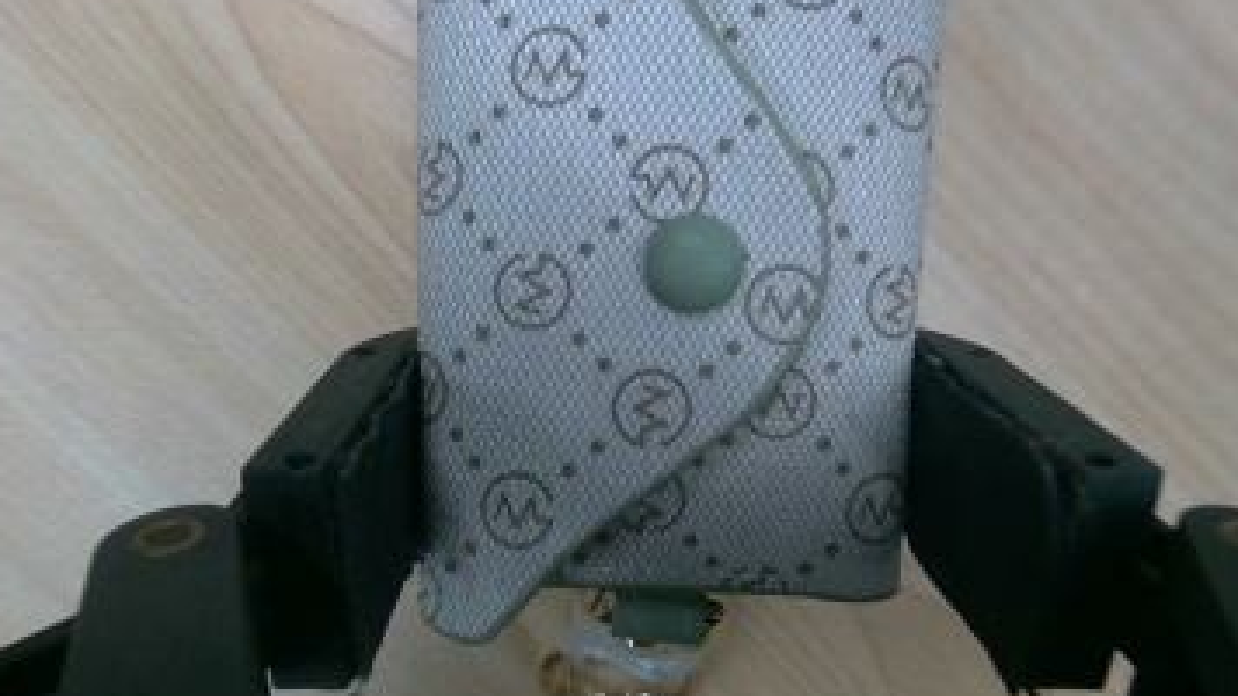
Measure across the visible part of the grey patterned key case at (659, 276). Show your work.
Real size ~ 5.5 cm
Edge pixels: (422, 276), (916, 276)
Size in pixels = 916 - 422 = 494 px
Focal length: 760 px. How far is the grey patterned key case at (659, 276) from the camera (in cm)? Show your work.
Distance from the camera = focal length * real size / size in pixels = 760 * 5.5 / 494 = 8.5 cm
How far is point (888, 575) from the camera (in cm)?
8.7
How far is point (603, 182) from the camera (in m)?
0.079
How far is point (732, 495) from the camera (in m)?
0.085
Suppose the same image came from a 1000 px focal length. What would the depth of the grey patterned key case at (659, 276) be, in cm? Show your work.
Distance from the camera = focal length * real size / size in pixels = 1000 * 5.5 / 494 = 11.1 cm
